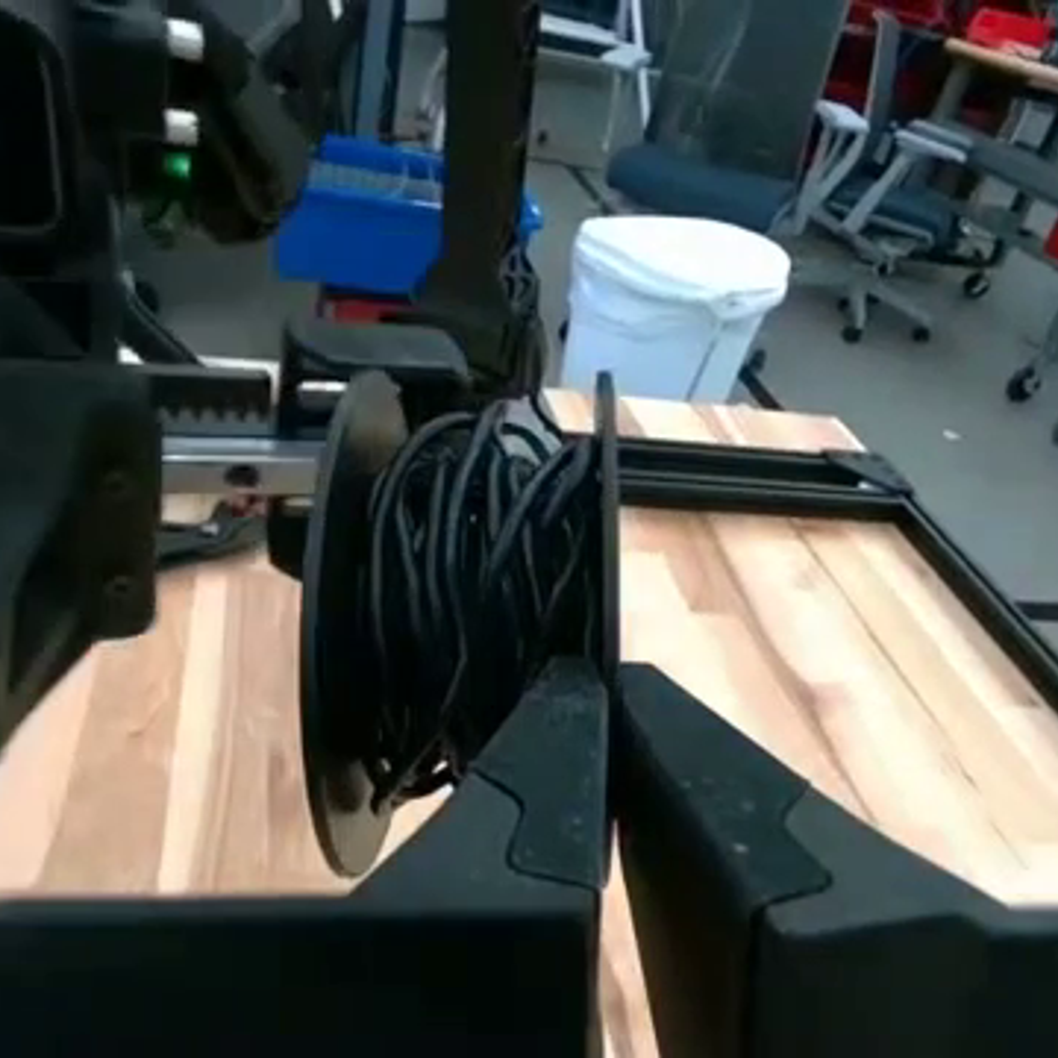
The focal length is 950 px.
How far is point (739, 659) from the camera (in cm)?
59.0
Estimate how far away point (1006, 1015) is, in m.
0.037
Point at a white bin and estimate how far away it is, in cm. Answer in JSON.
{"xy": [680, 277], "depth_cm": 174.8}
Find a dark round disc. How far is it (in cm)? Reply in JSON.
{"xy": [368, 436], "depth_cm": 13.0}
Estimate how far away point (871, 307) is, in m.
3.911
